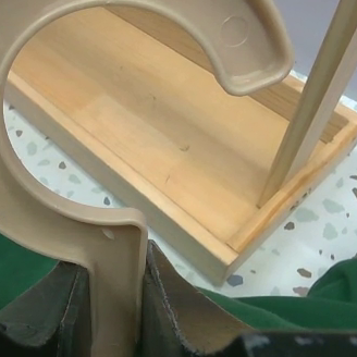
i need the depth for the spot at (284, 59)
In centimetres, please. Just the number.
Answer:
10.2
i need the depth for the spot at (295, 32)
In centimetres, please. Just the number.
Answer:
61.7
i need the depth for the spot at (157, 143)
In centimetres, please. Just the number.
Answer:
51.1
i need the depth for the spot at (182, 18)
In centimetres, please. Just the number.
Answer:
9.5
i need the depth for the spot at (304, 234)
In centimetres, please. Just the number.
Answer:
46.0
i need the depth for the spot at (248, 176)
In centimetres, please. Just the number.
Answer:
49.0
